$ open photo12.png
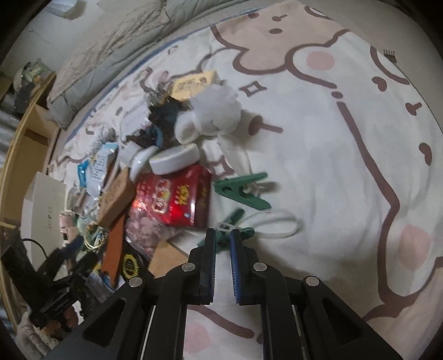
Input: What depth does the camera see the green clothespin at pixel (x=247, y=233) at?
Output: 131mm
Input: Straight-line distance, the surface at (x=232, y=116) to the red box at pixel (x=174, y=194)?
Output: 86mm
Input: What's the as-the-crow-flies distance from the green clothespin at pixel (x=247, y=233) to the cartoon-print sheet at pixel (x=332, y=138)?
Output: 112mm
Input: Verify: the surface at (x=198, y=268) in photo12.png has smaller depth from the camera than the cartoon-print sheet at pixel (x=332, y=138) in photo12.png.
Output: yes
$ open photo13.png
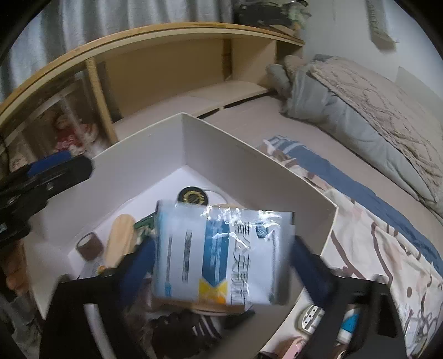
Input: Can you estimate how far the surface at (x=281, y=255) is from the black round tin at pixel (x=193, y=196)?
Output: 186mm
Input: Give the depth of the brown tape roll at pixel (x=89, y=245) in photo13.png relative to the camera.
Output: 179mm
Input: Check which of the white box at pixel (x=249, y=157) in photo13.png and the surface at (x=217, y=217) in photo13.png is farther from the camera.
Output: the white box at pixel (x=249, y=157) in photo13.png
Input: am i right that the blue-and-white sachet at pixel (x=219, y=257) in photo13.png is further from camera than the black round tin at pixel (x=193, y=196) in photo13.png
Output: no
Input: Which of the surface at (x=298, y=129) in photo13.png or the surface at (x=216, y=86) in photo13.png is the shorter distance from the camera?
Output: the surface at (x=298, y=129) in photo13.png
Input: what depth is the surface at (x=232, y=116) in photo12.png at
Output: 136mm
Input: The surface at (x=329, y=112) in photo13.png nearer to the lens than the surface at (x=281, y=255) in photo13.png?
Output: no
